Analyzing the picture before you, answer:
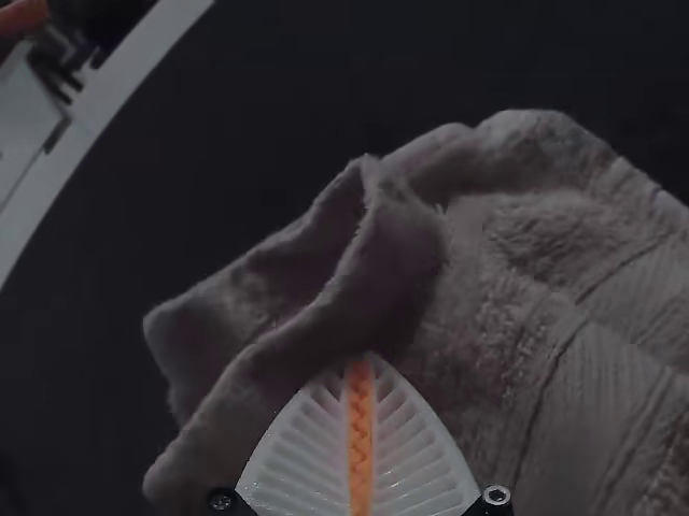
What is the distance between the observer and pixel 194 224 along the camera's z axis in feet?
0.851

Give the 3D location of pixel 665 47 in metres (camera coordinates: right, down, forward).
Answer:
(0.105, -0.075, 0.158)

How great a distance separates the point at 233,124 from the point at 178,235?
6.5 centimetres

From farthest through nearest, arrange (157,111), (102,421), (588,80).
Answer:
(157,111), (102,421), (588,80)

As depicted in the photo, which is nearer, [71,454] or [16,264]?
[71,454]

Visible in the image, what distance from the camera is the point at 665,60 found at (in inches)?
6.14

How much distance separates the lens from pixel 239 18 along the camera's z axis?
0.363 metres

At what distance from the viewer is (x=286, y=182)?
23.4 centimetres

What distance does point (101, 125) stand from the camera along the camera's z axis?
44.9 cm

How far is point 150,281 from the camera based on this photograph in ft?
0.854

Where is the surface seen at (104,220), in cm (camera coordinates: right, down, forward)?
(-14.6, -3.0, 32.3)

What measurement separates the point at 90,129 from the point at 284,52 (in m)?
0.258

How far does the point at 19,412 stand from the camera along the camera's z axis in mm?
285

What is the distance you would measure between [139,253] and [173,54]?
195mm

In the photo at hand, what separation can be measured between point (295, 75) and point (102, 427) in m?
0.189

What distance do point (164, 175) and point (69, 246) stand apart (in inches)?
3.70

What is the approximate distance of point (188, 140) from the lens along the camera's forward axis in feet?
1.006

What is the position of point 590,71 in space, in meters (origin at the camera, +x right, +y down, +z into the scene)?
(0.079, -0.067, 0.173)

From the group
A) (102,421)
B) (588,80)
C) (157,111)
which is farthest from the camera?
(157,111)

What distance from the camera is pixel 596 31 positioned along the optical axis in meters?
0.180

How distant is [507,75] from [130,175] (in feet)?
0.763

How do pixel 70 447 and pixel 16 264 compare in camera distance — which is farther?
pixel 16 264
